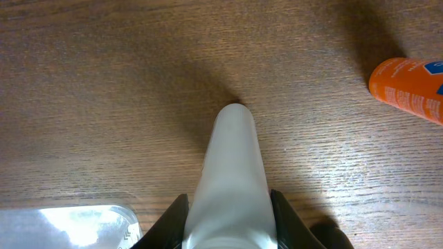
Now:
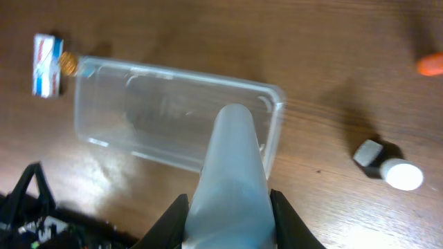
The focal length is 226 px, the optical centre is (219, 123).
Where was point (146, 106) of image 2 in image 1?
out of view
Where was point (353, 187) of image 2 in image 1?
out of view
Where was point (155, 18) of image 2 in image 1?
out of view
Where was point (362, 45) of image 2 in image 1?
[252, 69]
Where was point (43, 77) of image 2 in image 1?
out of view
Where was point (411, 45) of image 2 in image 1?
[349, 46]
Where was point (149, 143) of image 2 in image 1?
out of view
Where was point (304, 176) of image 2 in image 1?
out of view
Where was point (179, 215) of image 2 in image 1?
on the gripper
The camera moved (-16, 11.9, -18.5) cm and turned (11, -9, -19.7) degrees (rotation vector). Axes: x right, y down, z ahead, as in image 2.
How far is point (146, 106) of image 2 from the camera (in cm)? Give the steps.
In image 1: out of view, so can't triangulate
Estimated depth ≈ 43.8 cm
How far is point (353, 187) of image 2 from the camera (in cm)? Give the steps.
In image 1: out of view, so can't triangulate
Estimated depth ≈ 35.0 cm
